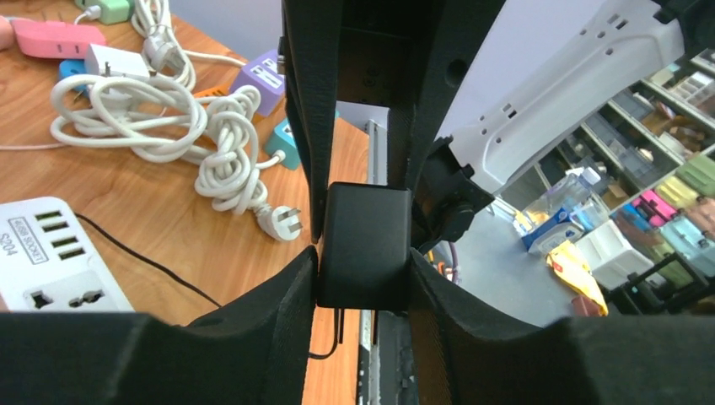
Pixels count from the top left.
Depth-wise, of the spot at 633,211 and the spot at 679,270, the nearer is the spot at 679,270.
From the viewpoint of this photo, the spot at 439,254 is 0.52 m away.
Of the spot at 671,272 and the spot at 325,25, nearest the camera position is the spot at 325,25.
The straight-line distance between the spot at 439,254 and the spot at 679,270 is 2.32 m.
